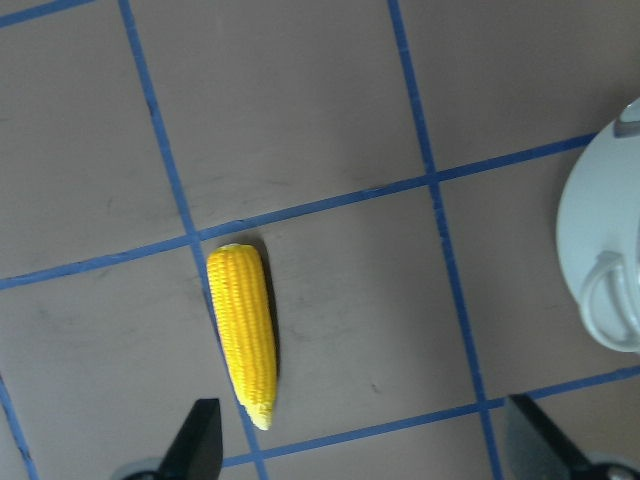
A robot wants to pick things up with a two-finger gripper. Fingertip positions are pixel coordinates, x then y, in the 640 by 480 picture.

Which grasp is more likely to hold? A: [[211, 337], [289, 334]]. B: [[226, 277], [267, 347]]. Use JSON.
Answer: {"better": "A", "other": "too_narrow"}

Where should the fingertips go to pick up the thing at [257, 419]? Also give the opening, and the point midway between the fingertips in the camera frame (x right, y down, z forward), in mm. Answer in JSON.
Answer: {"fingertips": [[216, 340], [285, 330]], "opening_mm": 69, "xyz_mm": [-71, 94, 452]}

